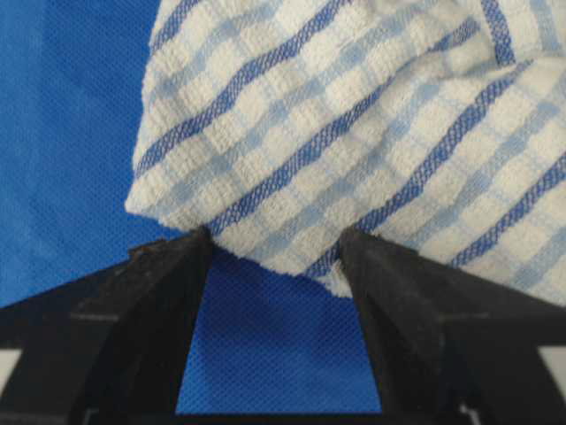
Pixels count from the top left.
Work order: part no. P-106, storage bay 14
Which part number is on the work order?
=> P-106
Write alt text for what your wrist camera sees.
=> Two dark gripper fingers reach toward the edge of a crumpled white cloth with blue stripes on a blue surface.
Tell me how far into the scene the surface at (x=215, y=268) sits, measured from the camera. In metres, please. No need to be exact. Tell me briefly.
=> Around 0.17 metres.
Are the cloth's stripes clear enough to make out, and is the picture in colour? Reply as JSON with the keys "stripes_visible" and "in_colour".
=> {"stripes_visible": true, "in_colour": true}
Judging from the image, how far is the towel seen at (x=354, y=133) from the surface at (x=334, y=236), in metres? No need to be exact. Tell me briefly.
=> Looks like 0.03 metres.
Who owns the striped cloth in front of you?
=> I can't tell from a photo who owns the cloth.
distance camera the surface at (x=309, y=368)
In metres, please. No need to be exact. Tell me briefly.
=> Somewhere near 0.17 metres.
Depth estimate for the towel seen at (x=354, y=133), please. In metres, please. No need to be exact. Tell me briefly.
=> 0.16 metres or so.
